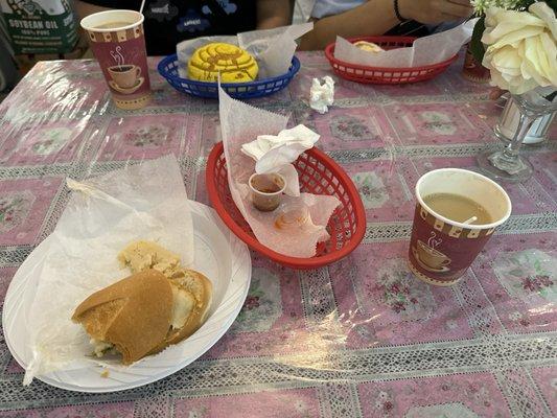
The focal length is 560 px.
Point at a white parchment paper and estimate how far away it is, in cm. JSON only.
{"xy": [99, 250], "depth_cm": 55.5}
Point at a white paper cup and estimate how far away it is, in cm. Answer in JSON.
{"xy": [121, 54], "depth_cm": 73.7}
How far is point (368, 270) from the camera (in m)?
0.557
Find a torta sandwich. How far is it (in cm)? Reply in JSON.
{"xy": [145, 306], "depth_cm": 46.5}
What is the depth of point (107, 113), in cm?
78.7
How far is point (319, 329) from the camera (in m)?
0.506
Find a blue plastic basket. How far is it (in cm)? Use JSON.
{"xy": [228, 87], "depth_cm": 77.3}
